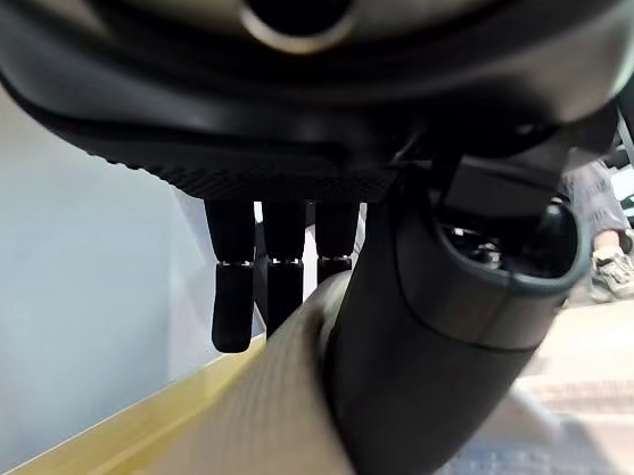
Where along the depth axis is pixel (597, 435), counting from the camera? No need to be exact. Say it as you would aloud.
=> Ten centimetres
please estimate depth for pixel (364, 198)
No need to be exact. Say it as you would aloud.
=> Nine centimetres
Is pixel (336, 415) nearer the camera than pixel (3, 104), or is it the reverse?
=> Pixel (336, 415)
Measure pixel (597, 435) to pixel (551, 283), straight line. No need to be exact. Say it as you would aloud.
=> Nine centimetres
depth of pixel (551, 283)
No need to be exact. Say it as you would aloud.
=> Five centimetres
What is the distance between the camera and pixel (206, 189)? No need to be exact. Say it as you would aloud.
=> Eight centimetres
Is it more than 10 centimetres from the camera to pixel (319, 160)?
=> No
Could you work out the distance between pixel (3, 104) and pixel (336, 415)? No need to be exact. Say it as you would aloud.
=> Twenty-seven centimetres
